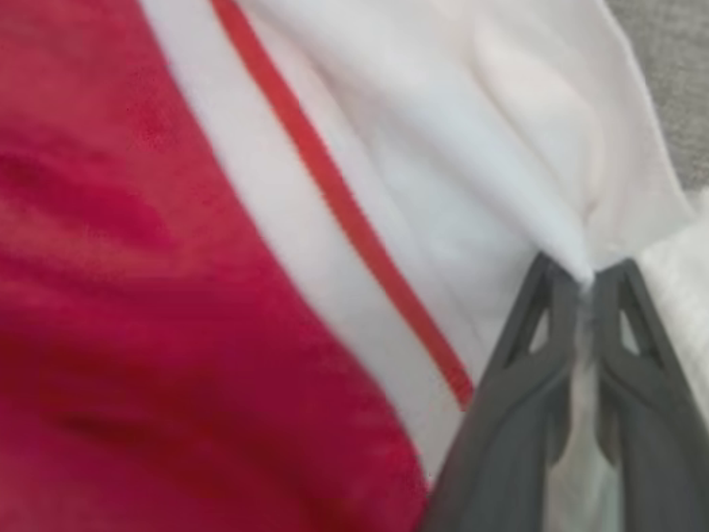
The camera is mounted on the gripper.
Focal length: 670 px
### i need the depth for the spot at (119, 140)
11.9 cm

### Tell me the distance from the viewpoint to the spot at (656, 69).
10.0 cm

### Estimate the distance from the camera to the spot at (467, 14).
10.2 cm

### Guess how far the spot at (658, 108) is from the lens.
10.1 cm

### the depth at the spot at (495, 58)?
10.2 cm

### Measure how far the spot at (467, 14) and the spot at (60, 53) are from each other.
6.5 cm

### Could you estimate how far the spot at (164, 313) is from the camera?
11.8 cm

